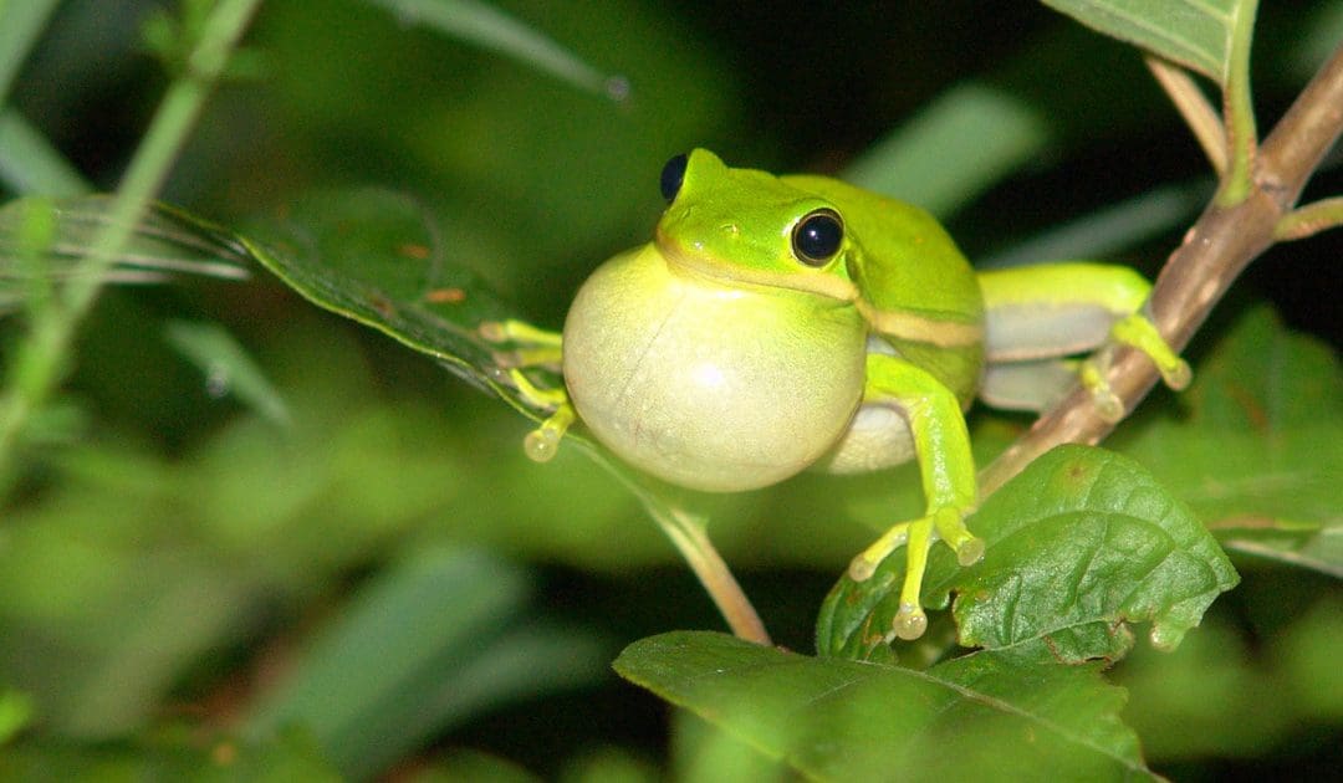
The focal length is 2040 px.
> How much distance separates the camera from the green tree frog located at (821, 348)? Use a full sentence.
The green tree frog located at (821, 348) sits 15.5 cm from the camera.
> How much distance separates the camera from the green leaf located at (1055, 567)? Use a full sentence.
The green leaf located at (1055, 567) sits 14.3 cm from the camera.
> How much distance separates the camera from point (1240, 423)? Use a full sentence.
Point (1240, 423) sits 19.5 cm from the camera.
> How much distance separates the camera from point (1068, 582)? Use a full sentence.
Point (1068, 582) sits 14.3 cm from the camera.
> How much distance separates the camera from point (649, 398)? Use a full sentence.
Point (649, 398) sits 15.1 cm from the camera.
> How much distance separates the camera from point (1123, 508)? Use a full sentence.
Point (1123, 508) sits 14.1 cm from the camera.
